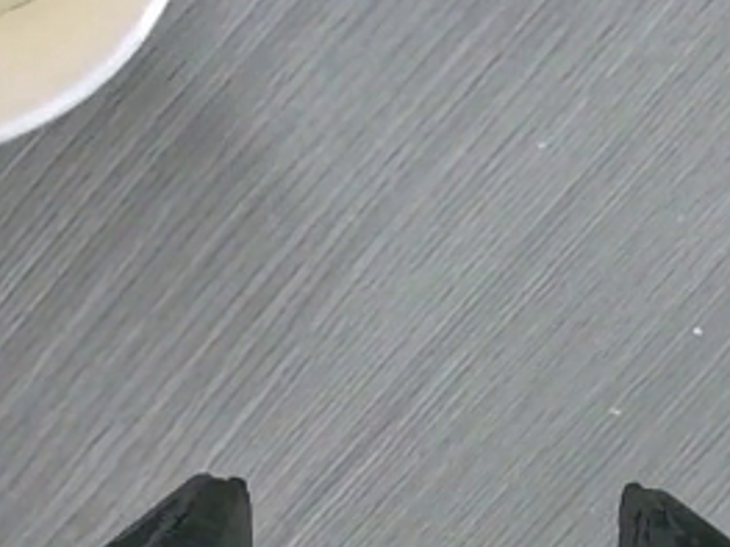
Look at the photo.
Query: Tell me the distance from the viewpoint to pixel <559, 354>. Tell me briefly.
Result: 31.4 cm, roughly.
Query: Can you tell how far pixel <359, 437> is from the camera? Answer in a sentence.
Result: It's about 30.7 cm away.
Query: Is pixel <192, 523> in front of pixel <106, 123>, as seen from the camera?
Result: yes
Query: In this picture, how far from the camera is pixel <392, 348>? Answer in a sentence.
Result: It's about 30.2 cm away.
